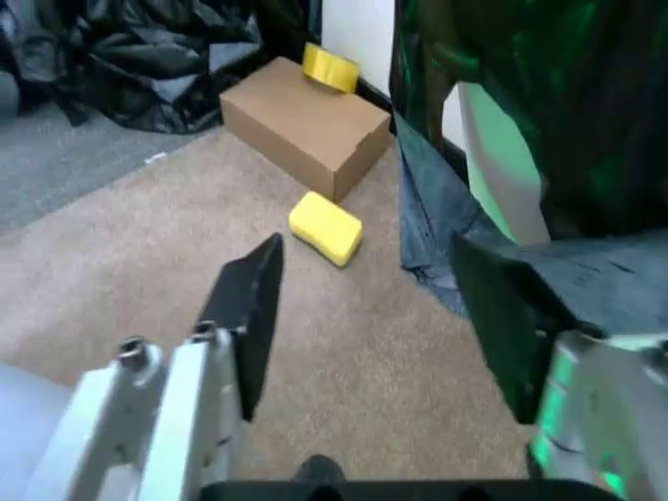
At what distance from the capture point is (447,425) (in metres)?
0.402

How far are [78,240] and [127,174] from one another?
12.6 centimetres

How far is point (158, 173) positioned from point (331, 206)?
32.3 cm

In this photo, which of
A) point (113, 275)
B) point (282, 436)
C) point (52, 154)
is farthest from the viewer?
point (52, 154)

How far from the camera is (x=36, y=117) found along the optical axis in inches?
26.12

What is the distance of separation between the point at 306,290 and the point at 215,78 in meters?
0.392

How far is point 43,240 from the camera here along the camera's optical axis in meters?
0.510

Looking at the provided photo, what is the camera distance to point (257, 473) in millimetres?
352

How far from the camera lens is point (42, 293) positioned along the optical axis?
0.461m

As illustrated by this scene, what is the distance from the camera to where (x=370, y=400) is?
410 mm

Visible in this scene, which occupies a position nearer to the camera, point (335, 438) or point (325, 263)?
point (335, 438)

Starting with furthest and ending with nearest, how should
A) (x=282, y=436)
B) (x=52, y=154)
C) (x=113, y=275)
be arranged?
(x=52, y=154) > (x=113, y=275) > (x=282, y=436)

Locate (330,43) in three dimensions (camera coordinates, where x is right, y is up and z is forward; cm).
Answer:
(-0.7, 34.6, 75.2)

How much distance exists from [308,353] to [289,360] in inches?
1.05

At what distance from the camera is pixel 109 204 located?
0.556 metres

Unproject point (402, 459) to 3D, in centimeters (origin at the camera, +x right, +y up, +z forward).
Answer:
(7.6, -17.3, 37.2)

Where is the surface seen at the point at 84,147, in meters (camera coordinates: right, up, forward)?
(-0.473, 0.146, 0.629)

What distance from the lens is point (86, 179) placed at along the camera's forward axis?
1.920 ft

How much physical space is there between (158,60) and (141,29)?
1.90 inches

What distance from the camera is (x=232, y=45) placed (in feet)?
2.194

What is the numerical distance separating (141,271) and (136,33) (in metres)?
0.381

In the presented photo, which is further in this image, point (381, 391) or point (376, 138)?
point (376, 138)

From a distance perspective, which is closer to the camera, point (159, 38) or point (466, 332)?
point (466, 332)
